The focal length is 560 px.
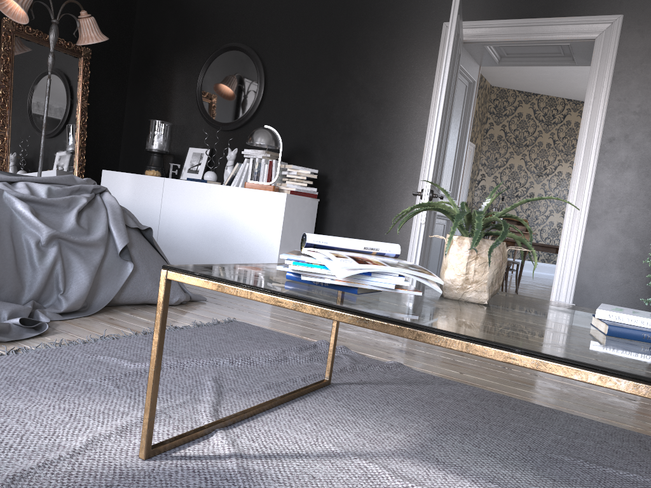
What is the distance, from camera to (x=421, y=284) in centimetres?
202

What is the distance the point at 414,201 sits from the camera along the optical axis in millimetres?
5010

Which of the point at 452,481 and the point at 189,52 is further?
the point at 189,52

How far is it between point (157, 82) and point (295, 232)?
9.38 ft

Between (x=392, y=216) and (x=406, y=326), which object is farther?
(x=392, y=216)

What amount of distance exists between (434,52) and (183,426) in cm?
410

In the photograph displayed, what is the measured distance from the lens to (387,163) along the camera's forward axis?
5136mm

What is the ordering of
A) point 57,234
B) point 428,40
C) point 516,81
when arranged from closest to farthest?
point 57,234, point 428,40, point 516,81

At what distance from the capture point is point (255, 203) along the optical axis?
5053mm

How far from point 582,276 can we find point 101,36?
490cm

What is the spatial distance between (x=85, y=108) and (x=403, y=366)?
16.4ft

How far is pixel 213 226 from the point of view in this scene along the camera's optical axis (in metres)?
5.29

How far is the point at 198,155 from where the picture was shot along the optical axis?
6.20m

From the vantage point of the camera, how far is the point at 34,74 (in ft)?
18.8

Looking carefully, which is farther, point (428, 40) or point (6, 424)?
point (428, 40)

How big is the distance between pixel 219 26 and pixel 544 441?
5439mm

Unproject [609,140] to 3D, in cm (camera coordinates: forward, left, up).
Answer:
(424, -214, 87)

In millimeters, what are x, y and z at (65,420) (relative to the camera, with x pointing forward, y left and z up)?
(1782, 821, -524)

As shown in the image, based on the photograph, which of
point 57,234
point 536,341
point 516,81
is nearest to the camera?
point 536,341

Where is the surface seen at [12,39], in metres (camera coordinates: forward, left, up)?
(5.48, 3.04, 2.10)

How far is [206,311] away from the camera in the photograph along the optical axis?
3.78 meters

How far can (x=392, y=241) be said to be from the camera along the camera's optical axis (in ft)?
16.8

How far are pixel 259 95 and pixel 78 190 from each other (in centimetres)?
268
